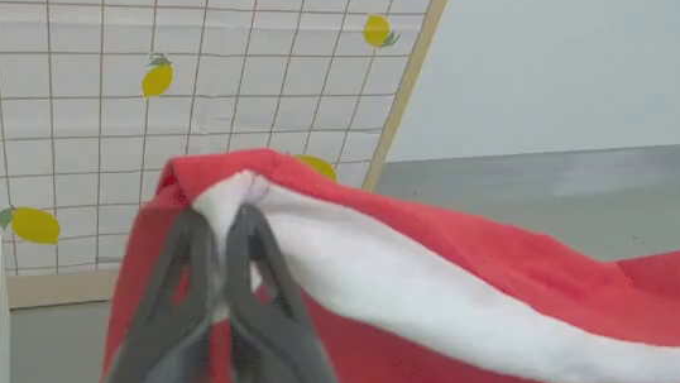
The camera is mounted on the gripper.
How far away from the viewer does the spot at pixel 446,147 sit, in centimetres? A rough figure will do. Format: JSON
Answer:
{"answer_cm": 114}
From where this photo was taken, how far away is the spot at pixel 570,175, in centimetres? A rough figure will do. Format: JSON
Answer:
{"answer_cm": 139}
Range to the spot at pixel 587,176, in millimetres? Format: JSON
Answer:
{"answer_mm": 1402}
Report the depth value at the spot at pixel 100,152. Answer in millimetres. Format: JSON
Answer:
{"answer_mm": 637}
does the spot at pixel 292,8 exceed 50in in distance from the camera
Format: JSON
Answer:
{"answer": false}
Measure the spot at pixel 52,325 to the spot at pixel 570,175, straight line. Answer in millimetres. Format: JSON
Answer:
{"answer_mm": 1067}
